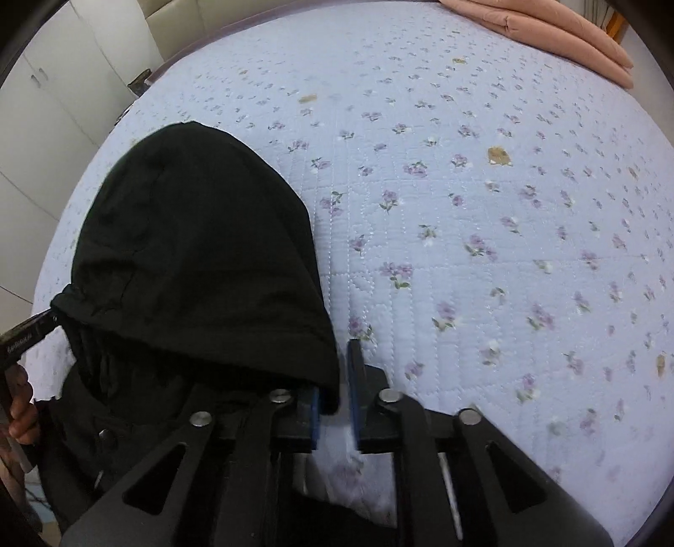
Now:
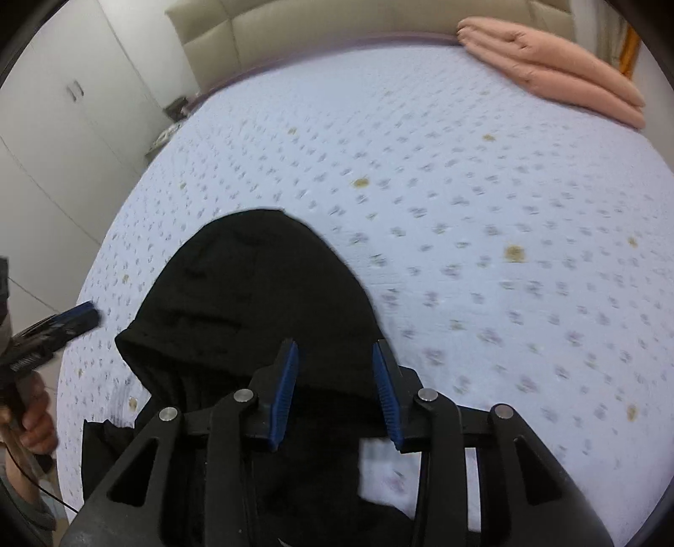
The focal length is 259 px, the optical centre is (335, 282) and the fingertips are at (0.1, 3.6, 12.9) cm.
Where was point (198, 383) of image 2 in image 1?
[104, 343]
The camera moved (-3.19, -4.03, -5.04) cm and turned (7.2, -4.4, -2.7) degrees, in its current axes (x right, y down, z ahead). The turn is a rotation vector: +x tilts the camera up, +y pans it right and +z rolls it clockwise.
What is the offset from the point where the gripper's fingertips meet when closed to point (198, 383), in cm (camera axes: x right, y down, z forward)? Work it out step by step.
Match in image 1: (104, 343)
Lens distortion: too large to triangulate
Depth by eye ~ 18.1 cm
Right of the camera ~ -11.3 cm
Down from the camera ~ 8.5 cm
Offset = (right, down, depth) - fingertips = (-11.3, 8.5, 18.1) - (0.1, 3.6, 12.9) = (-11.4, 4.9, 5.2) cm
Between the fingers? no
